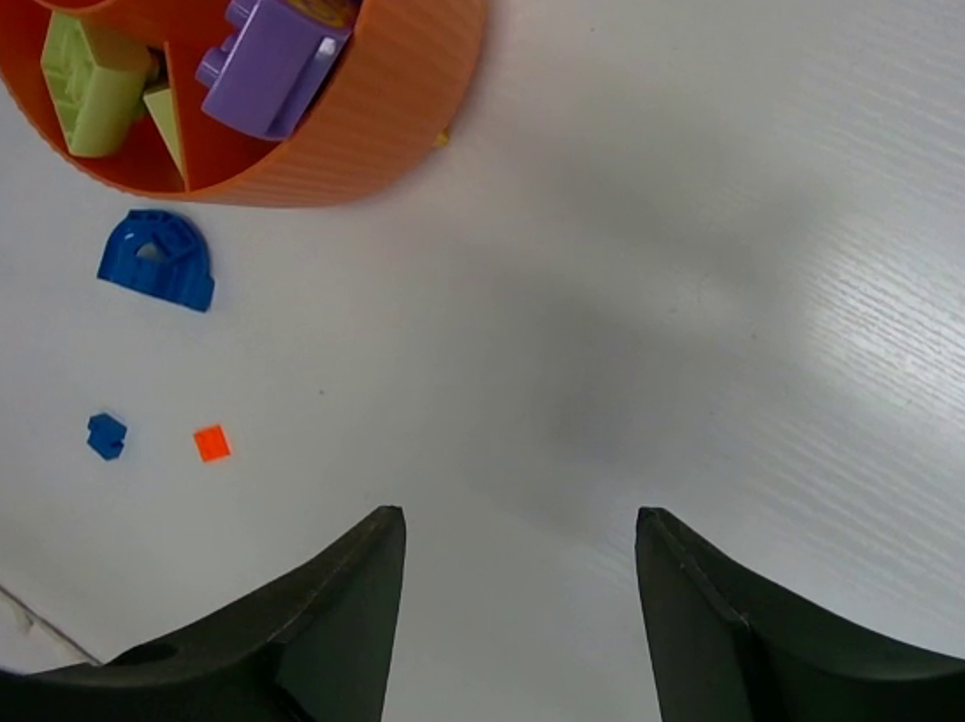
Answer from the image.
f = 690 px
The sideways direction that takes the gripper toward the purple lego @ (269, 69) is left.
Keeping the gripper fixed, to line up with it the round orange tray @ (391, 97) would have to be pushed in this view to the right.
